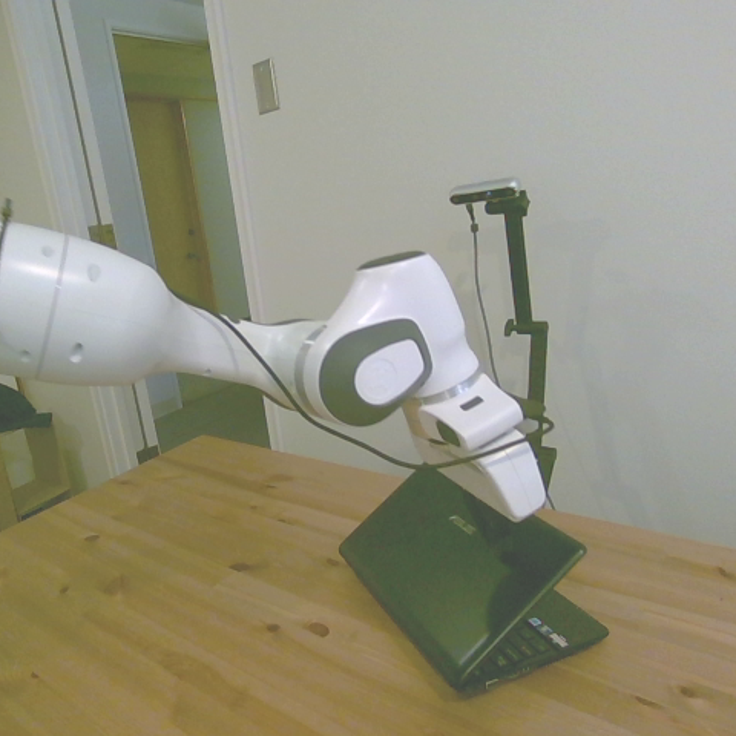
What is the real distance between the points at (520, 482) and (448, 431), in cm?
7.6
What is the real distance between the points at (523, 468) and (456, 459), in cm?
9.1
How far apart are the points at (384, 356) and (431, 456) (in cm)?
22.1
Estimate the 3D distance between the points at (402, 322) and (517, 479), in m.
0.173
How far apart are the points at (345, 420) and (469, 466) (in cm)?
15.2
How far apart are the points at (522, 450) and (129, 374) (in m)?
0.346
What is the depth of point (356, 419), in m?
0.527
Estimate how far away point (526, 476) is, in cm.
53.9
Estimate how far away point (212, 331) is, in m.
0.575
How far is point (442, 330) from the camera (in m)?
0.555
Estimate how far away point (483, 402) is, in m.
0.560
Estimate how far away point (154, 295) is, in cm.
44.4
